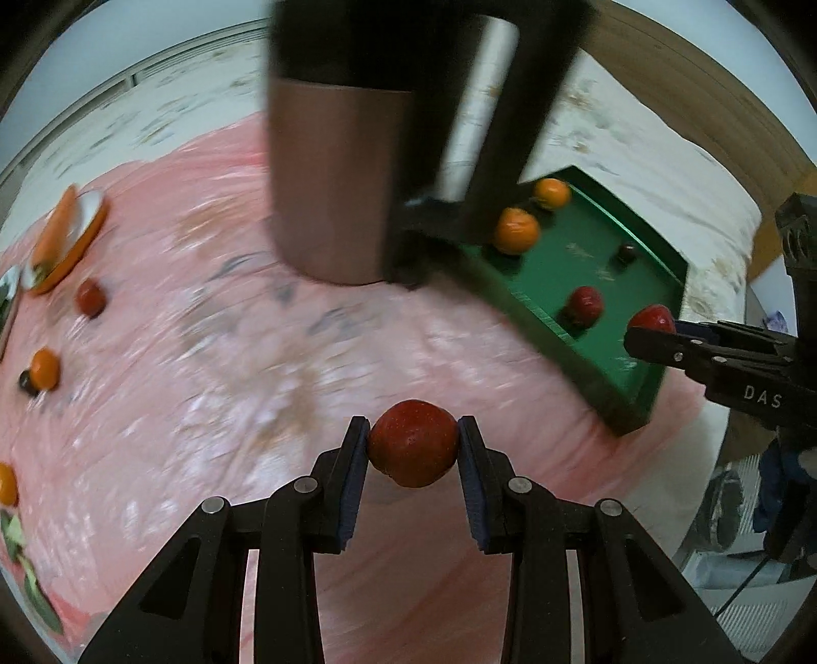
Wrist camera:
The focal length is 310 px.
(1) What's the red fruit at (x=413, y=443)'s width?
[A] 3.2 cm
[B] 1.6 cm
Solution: A
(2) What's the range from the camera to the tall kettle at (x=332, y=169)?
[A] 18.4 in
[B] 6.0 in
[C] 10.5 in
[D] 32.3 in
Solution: B
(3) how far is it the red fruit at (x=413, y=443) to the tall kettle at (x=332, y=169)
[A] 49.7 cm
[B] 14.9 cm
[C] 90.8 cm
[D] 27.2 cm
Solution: B
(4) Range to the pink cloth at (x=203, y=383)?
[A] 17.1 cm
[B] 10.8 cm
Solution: A
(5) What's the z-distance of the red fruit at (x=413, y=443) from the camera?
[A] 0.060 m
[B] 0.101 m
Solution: B
